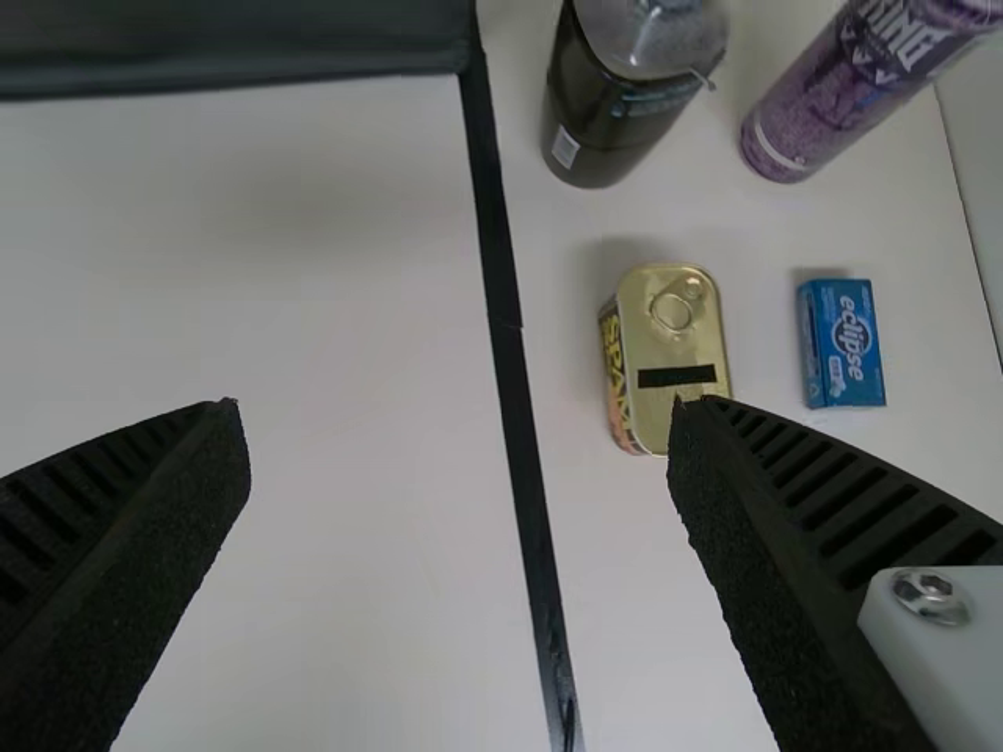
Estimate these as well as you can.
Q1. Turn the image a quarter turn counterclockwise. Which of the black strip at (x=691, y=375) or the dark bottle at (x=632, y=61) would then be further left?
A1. The dark bottle.

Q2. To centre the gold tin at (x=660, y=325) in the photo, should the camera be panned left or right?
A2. Right.

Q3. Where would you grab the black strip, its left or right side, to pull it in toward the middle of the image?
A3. Left.

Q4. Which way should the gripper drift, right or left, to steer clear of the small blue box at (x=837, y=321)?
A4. Left.

